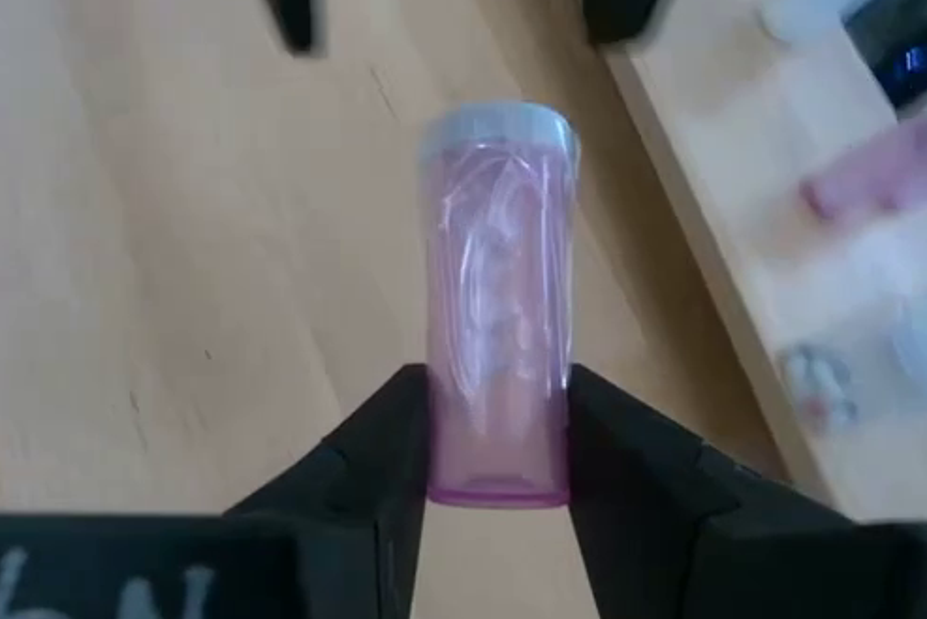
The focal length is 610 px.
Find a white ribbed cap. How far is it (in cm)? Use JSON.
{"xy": [519, 121], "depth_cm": 9.6}
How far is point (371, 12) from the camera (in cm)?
28.1
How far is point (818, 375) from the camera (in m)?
0.218
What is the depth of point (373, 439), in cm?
7.9
